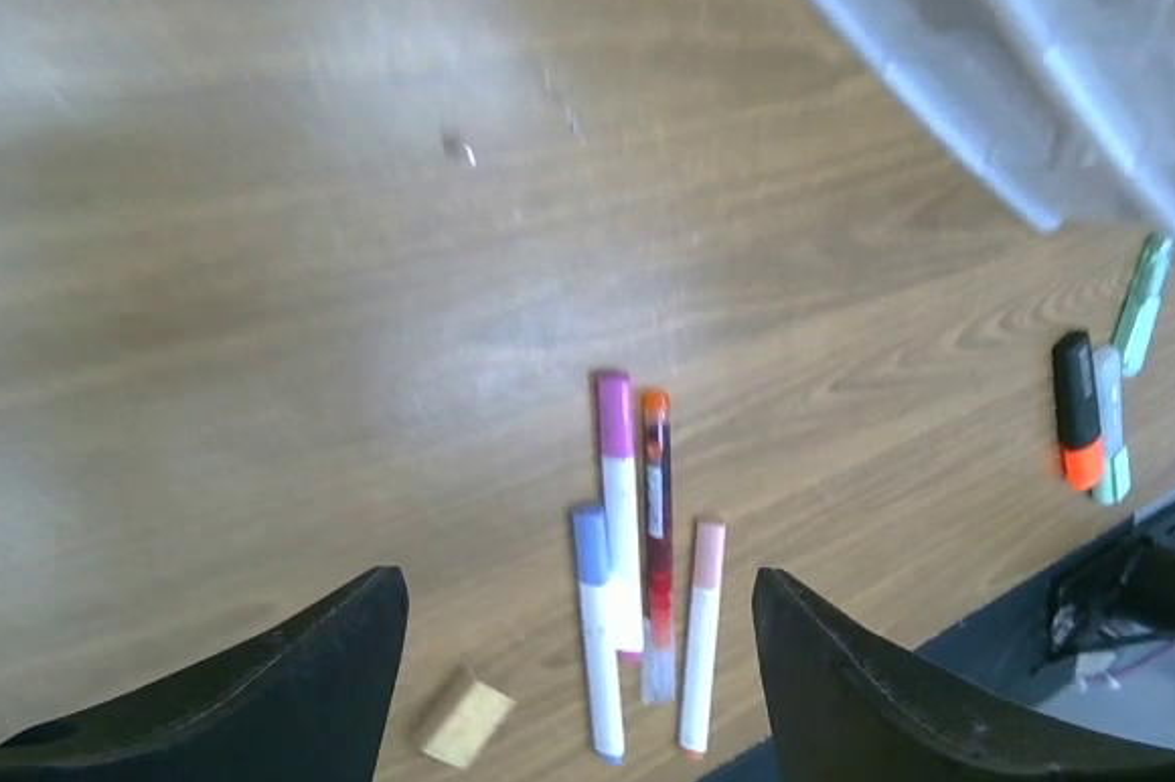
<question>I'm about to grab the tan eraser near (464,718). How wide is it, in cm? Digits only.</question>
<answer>2.8</answer>
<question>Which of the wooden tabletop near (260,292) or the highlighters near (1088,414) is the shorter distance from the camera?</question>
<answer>wooden tabletop</answer>
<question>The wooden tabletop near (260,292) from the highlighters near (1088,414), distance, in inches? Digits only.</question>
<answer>18.1</answer>
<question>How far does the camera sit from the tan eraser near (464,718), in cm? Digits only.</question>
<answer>29.1</answer>
